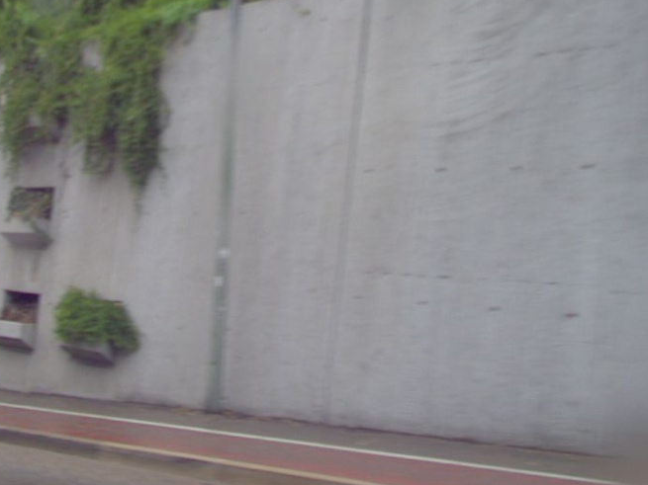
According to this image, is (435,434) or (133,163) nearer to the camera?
(435,434)

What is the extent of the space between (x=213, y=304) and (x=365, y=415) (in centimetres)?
231

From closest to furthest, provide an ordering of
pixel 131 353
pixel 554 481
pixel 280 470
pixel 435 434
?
pixel 554 481
pixel 435 434
pixel 280 470
pixel 131 353

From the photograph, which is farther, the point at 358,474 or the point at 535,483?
the point at 358,474

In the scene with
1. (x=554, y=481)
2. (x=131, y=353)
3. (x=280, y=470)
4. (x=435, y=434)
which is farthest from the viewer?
(x=131, y=353)

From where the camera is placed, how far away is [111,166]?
40.3 ft

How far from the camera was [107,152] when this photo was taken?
39.3 feet

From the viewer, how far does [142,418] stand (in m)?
11.3

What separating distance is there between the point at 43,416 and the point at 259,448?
3.58m

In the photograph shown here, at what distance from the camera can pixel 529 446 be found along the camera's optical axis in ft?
28.9

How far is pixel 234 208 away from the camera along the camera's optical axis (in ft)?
34.5

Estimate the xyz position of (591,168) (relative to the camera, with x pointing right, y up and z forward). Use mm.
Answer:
(2208, 608, 8951)

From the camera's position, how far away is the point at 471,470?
29.7 feet

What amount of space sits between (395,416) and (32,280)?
5.74 meters

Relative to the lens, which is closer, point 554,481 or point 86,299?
point 554,481

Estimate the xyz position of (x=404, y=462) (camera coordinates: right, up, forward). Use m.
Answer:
(0.72, -1.99, 9.39)

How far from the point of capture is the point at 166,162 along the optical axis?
1187 centimetres

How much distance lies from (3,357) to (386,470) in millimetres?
5948

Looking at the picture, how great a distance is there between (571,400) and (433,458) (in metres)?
1.35

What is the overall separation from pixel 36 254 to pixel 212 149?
307cm

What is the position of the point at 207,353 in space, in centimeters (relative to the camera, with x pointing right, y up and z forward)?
(-131, -121, 1099)

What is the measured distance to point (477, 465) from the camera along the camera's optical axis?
902cm

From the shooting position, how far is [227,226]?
11.1m
